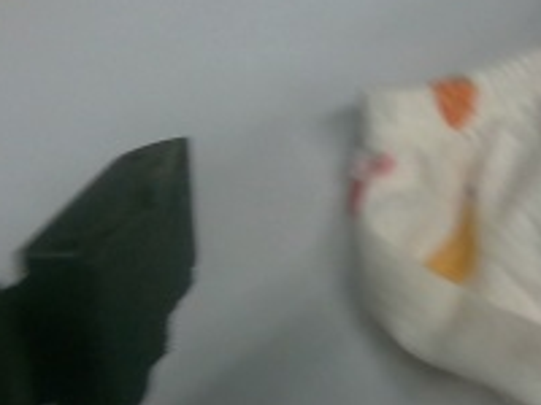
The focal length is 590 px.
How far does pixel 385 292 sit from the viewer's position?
171 mm

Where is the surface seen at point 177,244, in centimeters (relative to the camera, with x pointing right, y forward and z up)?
(-1.3, 8.8, -0.6)

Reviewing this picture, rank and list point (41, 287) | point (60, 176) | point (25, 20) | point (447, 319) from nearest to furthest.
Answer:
1. point (41, 287)
2. point (447, 319)
3. point (60, 176)
4. point (25, 20)

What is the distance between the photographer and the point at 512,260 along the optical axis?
0.172m

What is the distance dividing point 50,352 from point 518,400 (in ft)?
0.421

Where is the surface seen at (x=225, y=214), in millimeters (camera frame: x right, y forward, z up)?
(-13, 185, -3)

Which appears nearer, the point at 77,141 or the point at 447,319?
the point at 447,319

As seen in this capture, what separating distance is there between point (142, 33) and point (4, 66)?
1.82 inches

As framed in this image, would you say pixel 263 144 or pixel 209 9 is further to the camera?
pixel 209 9

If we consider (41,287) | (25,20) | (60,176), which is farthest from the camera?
(25,20)

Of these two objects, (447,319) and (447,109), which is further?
(447,109)

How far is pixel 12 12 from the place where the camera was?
217 mm

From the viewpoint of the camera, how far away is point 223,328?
0.559 ft

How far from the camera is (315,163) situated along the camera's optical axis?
0.193m

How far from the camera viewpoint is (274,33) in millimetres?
216

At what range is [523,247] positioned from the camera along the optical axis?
17.3cm

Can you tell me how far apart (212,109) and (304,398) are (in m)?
0.097

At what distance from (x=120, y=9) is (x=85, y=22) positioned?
0.53 inches

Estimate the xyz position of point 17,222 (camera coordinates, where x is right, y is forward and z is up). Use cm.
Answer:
(-7.3, 18.3, -0.5)

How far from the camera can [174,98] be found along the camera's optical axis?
0.202 metres

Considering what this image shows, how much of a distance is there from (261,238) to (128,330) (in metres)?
0.107

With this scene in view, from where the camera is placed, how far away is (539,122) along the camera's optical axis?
19.0cm

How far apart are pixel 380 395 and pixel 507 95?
113 millimetres
